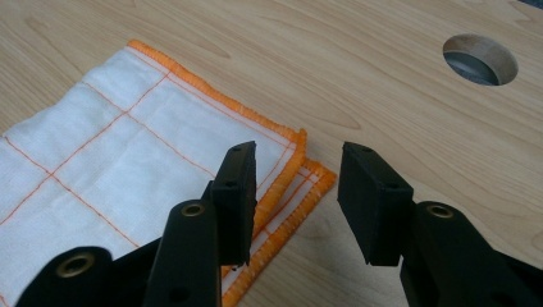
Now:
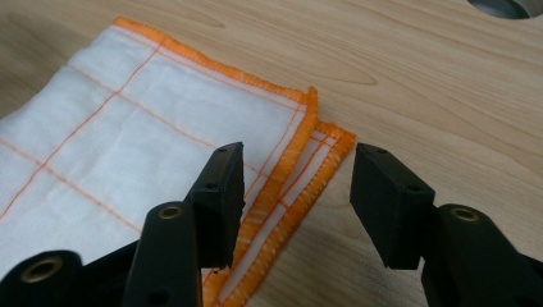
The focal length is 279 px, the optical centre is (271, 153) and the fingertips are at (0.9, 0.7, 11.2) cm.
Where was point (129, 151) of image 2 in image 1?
[132, 169]
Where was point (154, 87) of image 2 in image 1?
[160, 111]
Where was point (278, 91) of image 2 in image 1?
[272, 127]
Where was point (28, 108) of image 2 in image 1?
[44, 119]
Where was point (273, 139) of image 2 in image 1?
[263, 172]
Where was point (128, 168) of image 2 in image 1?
[130, 184]
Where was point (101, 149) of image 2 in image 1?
[106, 163]
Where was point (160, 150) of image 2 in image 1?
[161, 170]
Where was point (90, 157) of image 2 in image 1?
[95, 171]
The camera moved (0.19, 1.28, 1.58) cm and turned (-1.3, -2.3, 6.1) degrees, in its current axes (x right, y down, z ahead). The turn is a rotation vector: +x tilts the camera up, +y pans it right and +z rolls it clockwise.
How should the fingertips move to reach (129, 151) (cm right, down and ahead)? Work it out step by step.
Match in image 1: (132, 169)
Lens distortion: small
Without the rotation = (132, 169) rotated by (1.3, 2.3, -6.1) degrees = (148, 176)
Parallax in y = 176 − 151 = 25 px
Pixels from centre = 176 − 153 = 23 px
Depth = (focal length × move down − pixels from centre × move ahead) / parallax = (279 × 1.28 − 23 × 1.58) / 25 = (357.12 − 36.34) / 25 = 320.78 / 25 = 12.8 cm
Right of the camera = (x − centre x) × depth / focal length = (129 − 271) × 12.8 / 279 = -6.5 cm
Down from the camera = (y − centre y) × depth / focal length = (151 − 153) × 12.8 / 279 = -0.1 cm
Offset = (right, down, depth) − fingertips = (-6.5, -0.1, 12.8) − (0.9, 0.7, 11.2) = (-7.4, -0.8, 1.6) cm
Between the fingers? no
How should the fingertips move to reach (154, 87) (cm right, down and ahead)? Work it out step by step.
Match in image 1: (160, 111)
Lens distortion: small
Without the rotation = (160, 111) rotated by (1.3, 2.3, -6.1) degrees = (168, 117)
Parallax in y = 117 − 87 = 30 px
Pixels from centre = 117 − 153 = -36 px
Depth = (focal length × move down − pixels from centre × move ahead) / parallax = (279 × 1.28 − (-36) × 1.58) / 30 = (357.12 − (-56.88)) / 30 = 414 / 30 = 13.8 cm
Right of the camera = (x − centre x) × depth / focal length = (154 − 271) × 13.8 / 279 = -5.8 cm
Down from the camera = (y − centre y) × depth / focal length = (87 − 153) × 13.8 / 279 = -3.3 cm
Offset = (right, down, depth) − fingertips = (-5.8, -3.3, 13.8) − (0.9, 0.7, 11.2) = (-6.7, -4.0, 2.6) cm
Between the fingers? no
